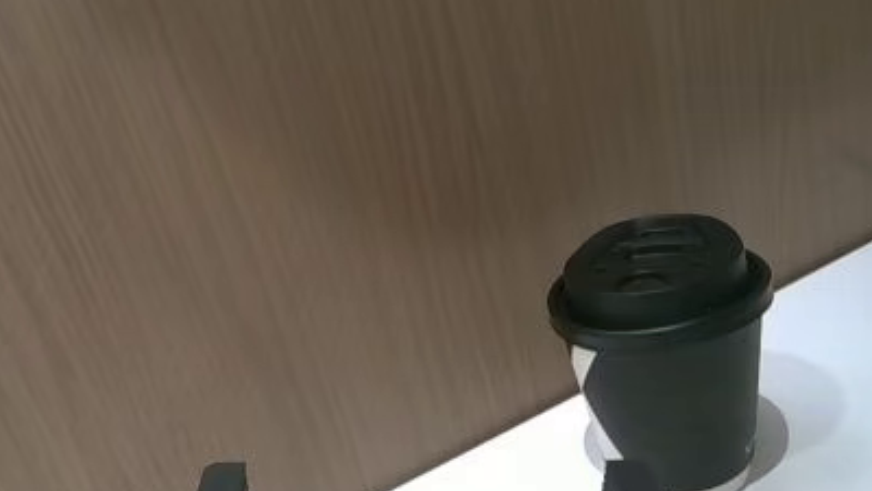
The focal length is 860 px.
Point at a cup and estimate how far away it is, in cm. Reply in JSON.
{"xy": [661, 300], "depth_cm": 32.2}
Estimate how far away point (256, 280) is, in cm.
38.0
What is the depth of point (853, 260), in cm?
52.2
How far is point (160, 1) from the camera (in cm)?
33.0
